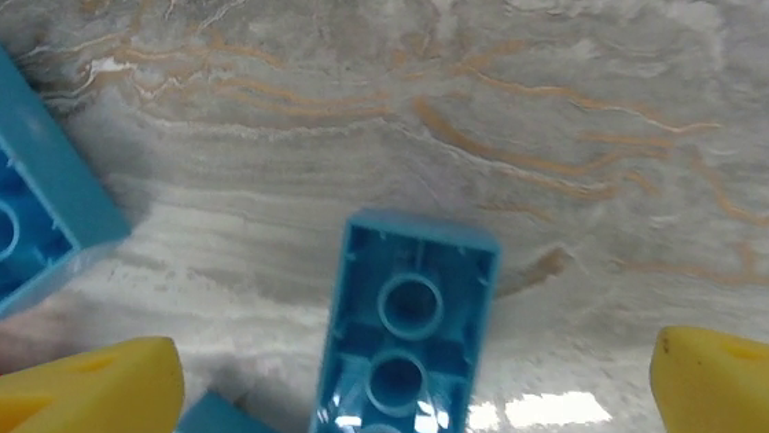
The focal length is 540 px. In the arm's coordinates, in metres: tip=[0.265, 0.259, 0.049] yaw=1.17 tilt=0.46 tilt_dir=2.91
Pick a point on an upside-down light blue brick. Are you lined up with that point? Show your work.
Upside-down light blue brick: at (403, 367)
Going straight down, the gripper lands at: (423, 329)
Error right in the picture: about -0.004 m
Error up in the picture: about -0.008 m
Picture right, in the arm's axes = (cos(yaw), sin(yaw)) = (cos(1.17), sin(1.17)) = (0.390, 0.921)
Picture up, in the arm's axes = (-sin(yaw), cos(yaw)) = (-0.921, 0.390)
Move = error right * picture right + error up * picture up = -0.004 * (0.390, 0.921) + (-0.008) * (-0.921, 0.390) = (0.006, -0.007) m
Target = tip + move = (0.265, 0.259) + (0.006, -0.007) = (0.271, 0.252) m
Length of the move = sqrt(0.006^2 + (-0.007)^2) = 0.009 m
Lined up (within 0.02 m)? 0.009 < 0.02, so yes
